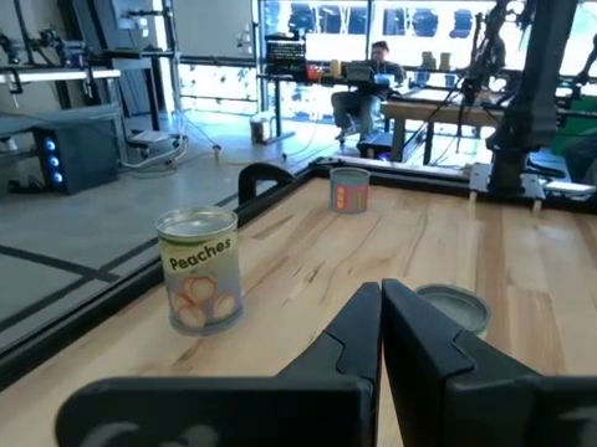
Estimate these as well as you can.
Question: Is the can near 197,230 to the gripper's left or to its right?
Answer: left

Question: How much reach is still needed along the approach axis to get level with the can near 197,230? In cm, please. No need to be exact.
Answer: 22

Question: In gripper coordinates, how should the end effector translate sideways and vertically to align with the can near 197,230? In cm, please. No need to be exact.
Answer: left 13 / down 6

